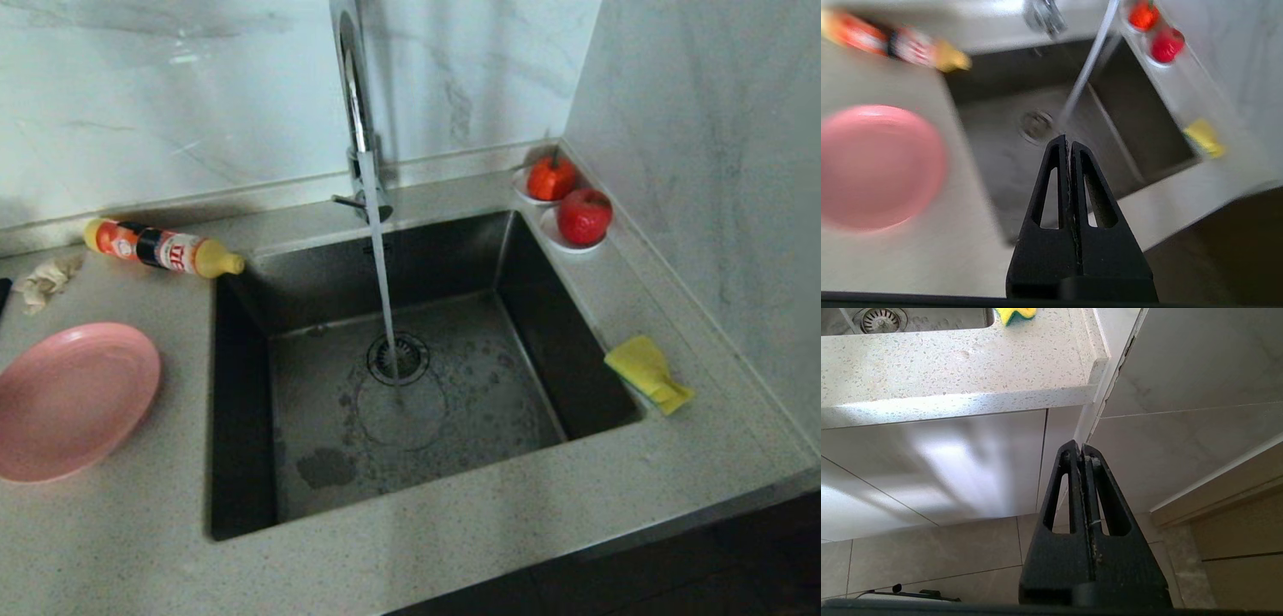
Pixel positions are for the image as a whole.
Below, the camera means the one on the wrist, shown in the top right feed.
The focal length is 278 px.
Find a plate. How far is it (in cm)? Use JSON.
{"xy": [871, 166], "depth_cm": 42.8}
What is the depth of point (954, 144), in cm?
48.3
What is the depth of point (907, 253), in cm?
39.6
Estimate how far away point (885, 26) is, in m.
0.482
